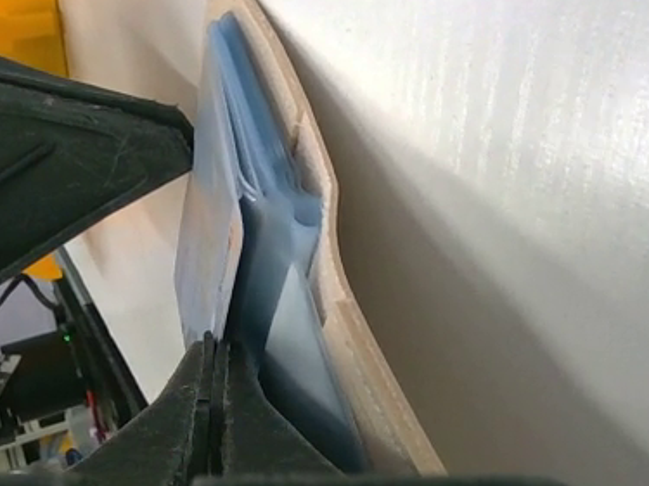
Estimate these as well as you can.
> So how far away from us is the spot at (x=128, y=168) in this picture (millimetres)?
176 millimetres
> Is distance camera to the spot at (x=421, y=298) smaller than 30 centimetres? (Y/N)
Y
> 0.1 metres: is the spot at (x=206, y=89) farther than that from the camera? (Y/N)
Y
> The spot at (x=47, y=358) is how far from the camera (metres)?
0.488 metres
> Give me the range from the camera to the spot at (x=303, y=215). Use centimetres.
11.7 centimetres
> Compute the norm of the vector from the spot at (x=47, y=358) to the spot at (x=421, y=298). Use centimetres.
43.6 centimetres
